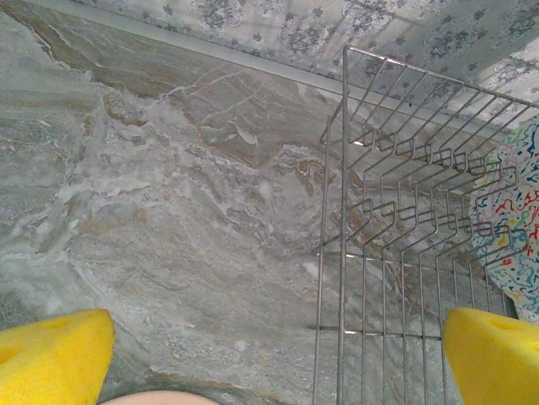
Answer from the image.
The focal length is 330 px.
Prompt: How much further along its pointing direction must the tool tip go to reach the level of the multicolour floral plate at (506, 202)? (in inches)
Response: 12

Prompt: Looking at the image, how far left or right of the fingertips is the multicolour floral plate? (in inches) Count right as positive.
Response: +11

